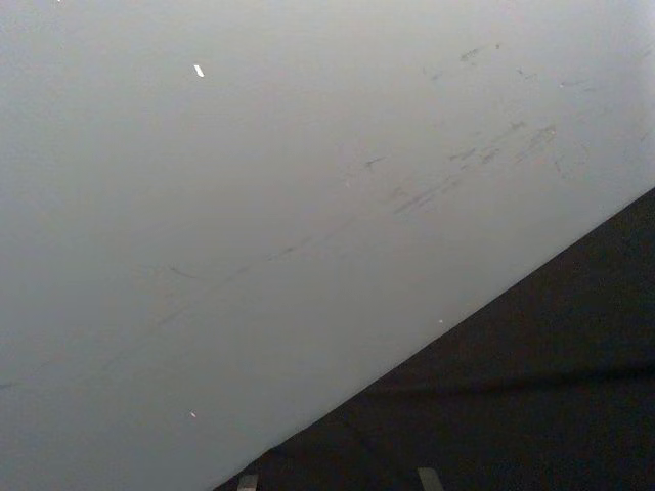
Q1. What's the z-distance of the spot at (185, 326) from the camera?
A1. 9.2 inches

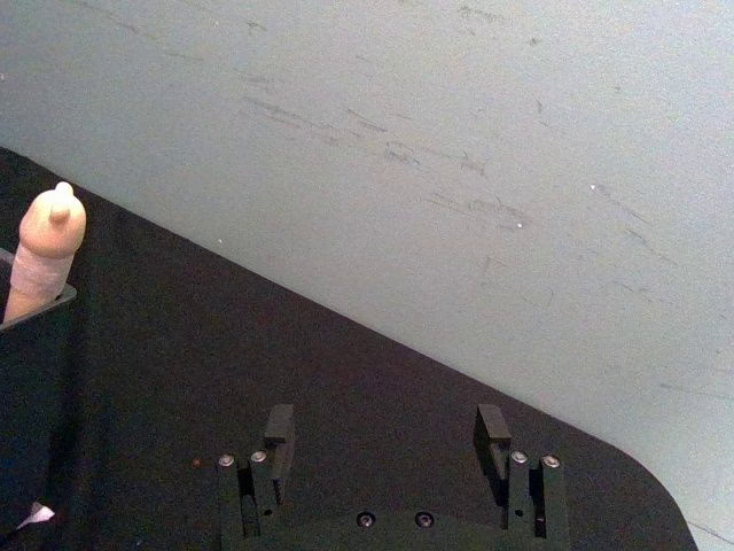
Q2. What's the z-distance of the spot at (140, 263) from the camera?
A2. 15.8 inches

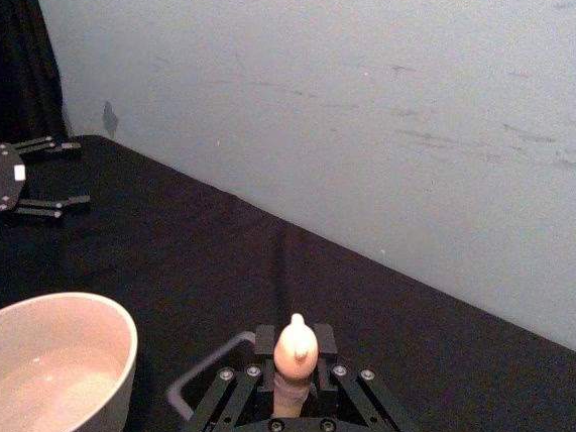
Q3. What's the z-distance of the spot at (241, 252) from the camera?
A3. 18.8 inches

